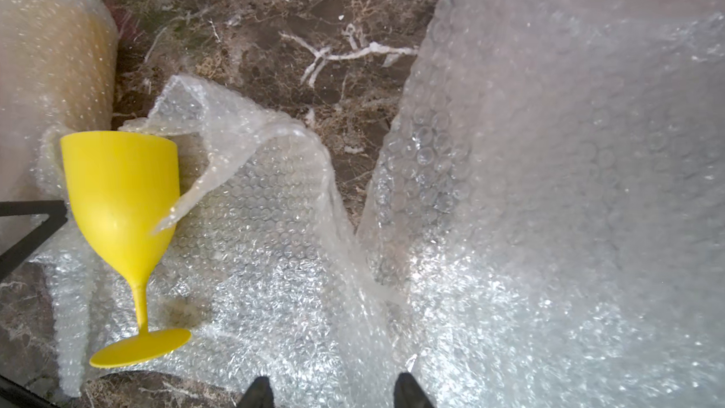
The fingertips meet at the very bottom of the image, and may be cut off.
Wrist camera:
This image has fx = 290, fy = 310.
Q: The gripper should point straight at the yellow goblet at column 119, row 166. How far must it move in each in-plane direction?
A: 16.3 centimetres to the left, 2.7 centimetres up.
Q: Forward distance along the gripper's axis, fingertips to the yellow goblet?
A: Around 15.2 centimetres.
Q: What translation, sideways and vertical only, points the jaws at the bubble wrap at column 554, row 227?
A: 13.9 centimetres to the right, 0.5 centimetres up.
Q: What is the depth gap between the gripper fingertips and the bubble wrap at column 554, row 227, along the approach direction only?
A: Around 10.2 centimetres.
